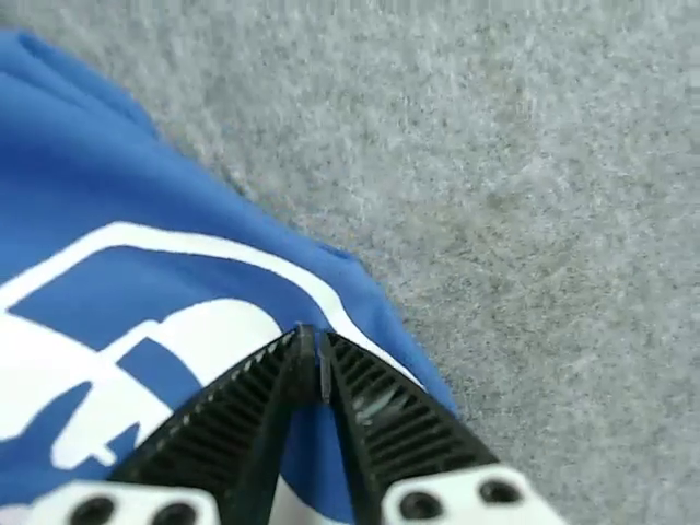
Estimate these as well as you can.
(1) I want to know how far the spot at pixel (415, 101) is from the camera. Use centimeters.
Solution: 14.3 centimeters.
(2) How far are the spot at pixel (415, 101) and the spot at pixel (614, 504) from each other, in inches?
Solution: 5.8 inches.
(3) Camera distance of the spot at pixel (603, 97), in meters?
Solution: 0.154 meters.
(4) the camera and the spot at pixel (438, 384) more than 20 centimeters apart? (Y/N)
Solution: N.
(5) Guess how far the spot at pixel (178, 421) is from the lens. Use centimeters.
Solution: 9.2 centimeters.
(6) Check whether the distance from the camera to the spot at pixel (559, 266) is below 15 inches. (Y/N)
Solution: Y.
